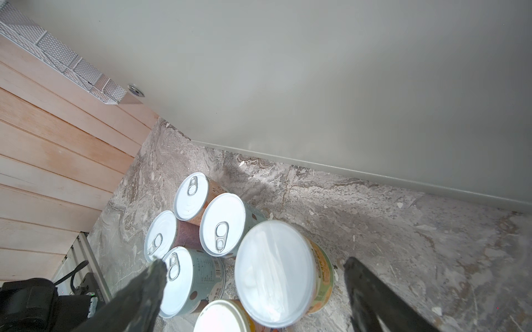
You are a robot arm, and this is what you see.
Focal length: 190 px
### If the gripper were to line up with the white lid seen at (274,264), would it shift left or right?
Right, I think.

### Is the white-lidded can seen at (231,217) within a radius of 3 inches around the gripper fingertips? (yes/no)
No

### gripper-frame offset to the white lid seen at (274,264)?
In the gripper frame, the offset from the fingertips to the white lid seen at (274,264) is 0.8 inches right, 2.2 inches down and 1.7 inches forward.

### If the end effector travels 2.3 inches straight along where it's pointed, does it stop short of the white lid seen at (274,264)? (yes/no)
No

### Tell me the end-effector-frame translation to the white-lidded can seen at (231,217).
Shift 1.0 inches left, 3.0 inches down and 4.7 inches forward.

